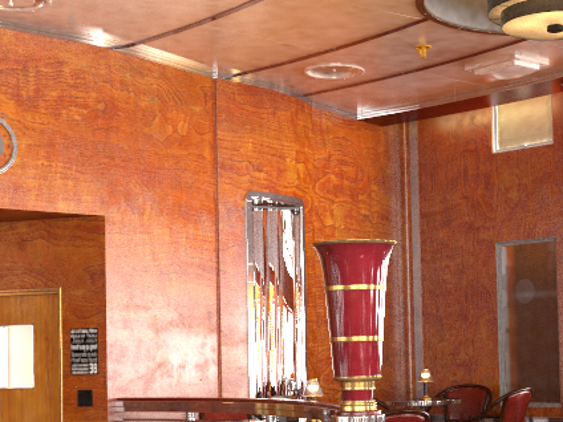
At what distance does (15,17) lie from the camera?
749 centimetres

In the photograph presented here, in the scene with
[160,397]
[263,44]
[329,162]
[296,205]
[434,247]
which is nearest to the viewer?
[160,397]

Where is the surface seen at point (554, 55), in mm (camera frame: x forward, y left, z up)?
(8321, -1942, 1118)

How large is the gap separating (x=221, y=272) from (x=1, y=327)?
155 centimetres

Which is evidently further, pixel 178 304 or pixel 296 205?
pixel 296 205

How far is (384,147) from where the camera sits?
10733 millimetres

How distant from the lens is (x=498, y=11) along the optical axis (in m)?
6.96

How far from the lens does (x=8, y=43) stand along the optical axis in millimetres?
7553

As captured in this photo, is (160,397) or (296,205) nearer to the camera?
(160,397)

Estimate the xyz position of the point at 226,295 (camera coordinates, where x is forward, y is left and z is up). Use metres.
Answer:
(8.69, 0.40, -0.62)

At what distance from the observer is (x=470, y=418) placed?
8.90m

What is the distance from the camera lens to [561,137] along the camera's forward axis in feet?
32.0

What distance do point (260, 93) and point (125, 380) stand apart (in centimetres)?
253

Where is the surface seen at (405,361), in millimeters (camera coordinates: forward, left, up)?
(10711, -1134, -1381)

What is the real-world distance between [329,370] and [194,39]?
3.17 metres

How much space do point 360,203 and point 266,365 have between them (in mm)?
1862

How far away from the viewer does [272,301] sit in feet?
30.6

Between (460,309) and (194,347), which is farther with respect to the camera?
(460,309)

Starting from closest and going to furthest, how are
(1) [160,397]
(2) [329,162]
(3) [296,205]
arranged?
(1) [160,397] < (3) [296,205] < (2) [329,162]

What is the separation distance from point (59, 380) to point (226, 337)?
1.29 meters

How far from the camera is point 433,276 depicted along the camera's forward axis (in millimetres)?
10675

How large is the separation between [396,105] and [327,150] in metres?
0.71

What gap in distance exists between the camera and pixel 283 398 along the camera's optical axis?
7.04 metres
